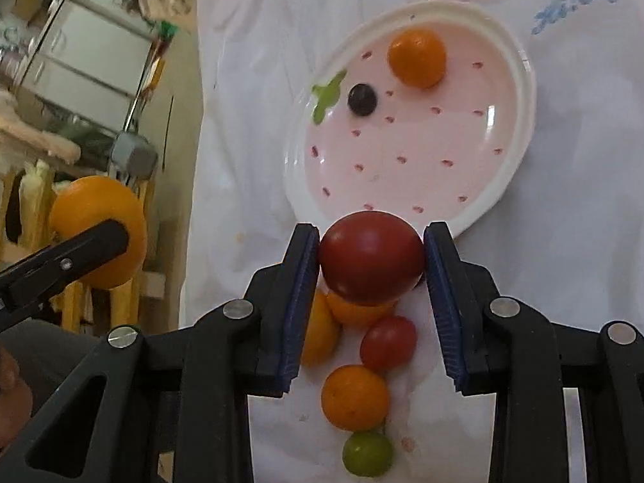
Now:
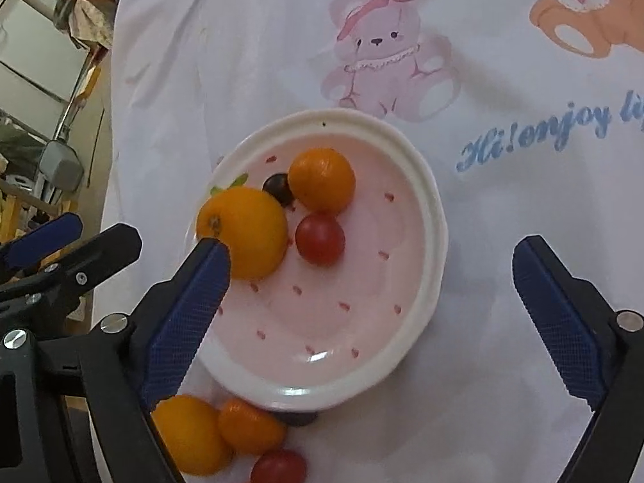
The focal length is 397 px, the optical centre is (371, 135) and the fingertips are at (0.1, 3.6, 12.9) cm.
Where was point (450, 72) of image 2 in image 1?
out of view
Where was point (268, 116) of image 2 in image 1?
[360, 21]
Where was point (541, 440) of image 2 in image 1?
out of view
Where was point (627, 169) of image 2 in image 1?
out of view
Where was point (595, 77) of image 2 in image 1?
out of view
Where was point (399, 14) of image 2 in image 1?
out of view
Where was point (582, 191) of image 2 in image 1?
[638, 30]
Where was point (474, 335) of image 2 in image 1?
[567, 159]
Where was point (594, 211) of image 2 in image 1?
out of view
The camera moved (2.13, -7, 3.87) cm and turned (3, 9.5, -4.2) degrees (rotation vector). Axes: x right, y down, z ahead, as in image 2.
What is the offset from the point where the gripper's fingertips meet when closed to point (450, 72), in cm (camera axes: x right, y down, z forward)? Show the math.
Match in image 1: out of view, so can't triangulate
Depth ≈ 25.7 cm
Right of the camera = (x − centre x) × depth / focal length = (450 − 371) × 25.7 / 397 = 5.1 cm
Down from the camera = (y − centre y) × depth / focal length = (72 − 135) × 25.7 / 397 = -4.1 cm
From the fingertips = (right, down, depth) − fingertips = (5.1, -4.1, 25.7) − (0.1, 3.6, 12.9) = (5.0, -7.7, 12.8) cm
If I closed now, would that point be between the fingertips? no
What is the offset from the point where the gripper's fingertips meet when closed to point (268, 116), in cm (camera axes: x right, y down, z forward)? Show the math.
Match in image 1: (360, 21)
Lens distortion: small
Without the rotation = (360, 21) rotated by (-3, -9.5, 4.2) degrees = (302, 39)
Disparity in y = 39 − 116 = -77 px
Pixels from centre = 39 − 135 = -96 px
Depth = (focal length × move down − pixels from centre × move ahead) / disparity = (397 × (-7) − (-96) × 3.87) / (-77) = (-2779 − (-371.52)) / (-77) = -2407.48 / (-77) = 31.3 cm
Right of the camera ≈ -8.4 cm
Down from the camera ≈ -1.5 cm
From the fingertips = (right, down, depth) − fingertips = (-8.4, -1.5, 31.3) − (0.1, 3.6, 12.9) = (-8.5, -5.1, 18.4) cm
If I closed now, would that point be between the fingertips? no
